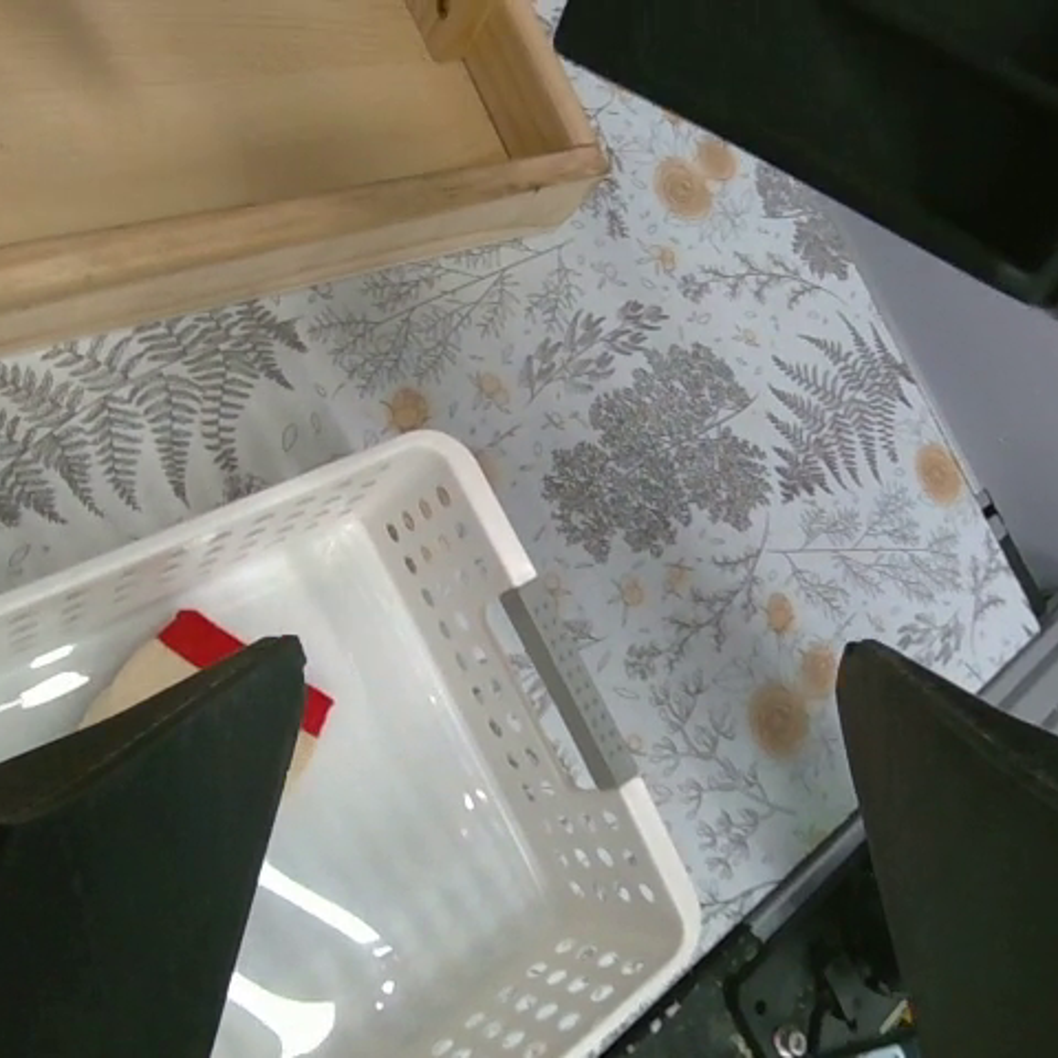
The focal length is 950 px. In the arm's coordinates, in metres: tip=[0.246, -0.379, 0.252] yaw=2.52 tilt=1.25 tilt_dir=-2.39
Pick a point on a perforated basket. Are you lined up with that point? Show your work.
Perforated basket: pixel (474, 915)
Going straight down, the gripper lands at: (245, 768)
Offset right in the picture ≈ 0.094 m
Offset up in the picture ≈ -0.053 m
Picture right, in the arm's axes = (cos(yaw), sin(yaw)) = (cos(2.52), sin(2.52)) = (-0.813, 0.582)
Picture up, in the arm's axes = (-sin(yaw), cos(yaw)) = (-0.582, -0.813)
Move = offset right × picture right + offset up × picture up = 0.094 × (-0.813, 0.582) + (-0.053) × (-0.582, -0.813) = (-0.046, 0.098) m
Target = tip + move = (0.246, -0.379) + (-0.046, 0.098) = (0.200, -0.281) m
Length of the move = √((-0.046)² + 0.098²) = 0.108 m
Lined up (within 0.02 m)? 0.108 ≥ 0.02, so no
